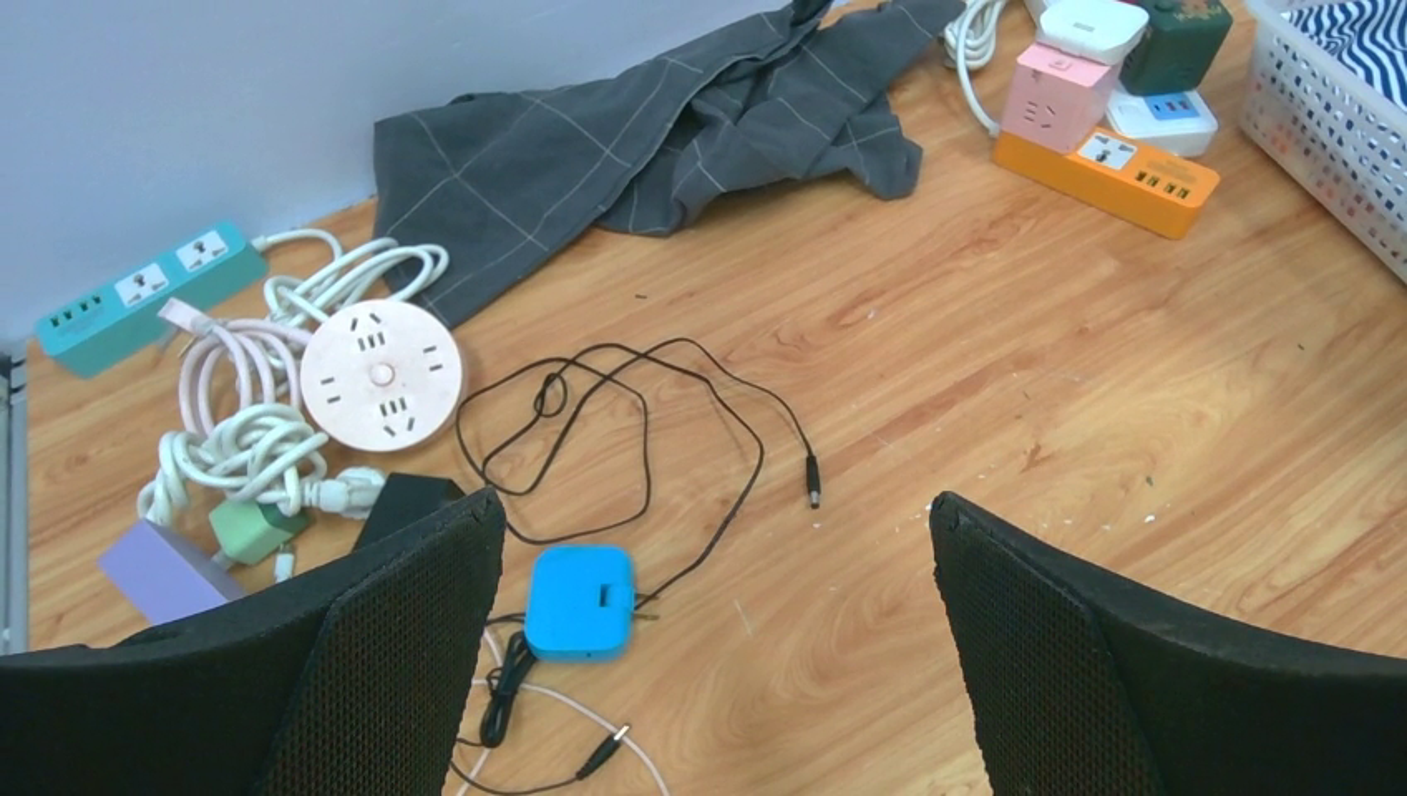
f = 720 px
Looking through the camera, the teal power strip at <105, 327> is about 21 inches away.
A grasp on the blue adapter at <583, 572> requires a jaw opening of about 2 inches.
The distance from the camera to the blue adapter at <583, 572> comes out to 16 inches.
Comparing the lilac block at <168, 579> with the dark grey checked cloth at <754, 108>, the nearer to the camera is the lilac block.
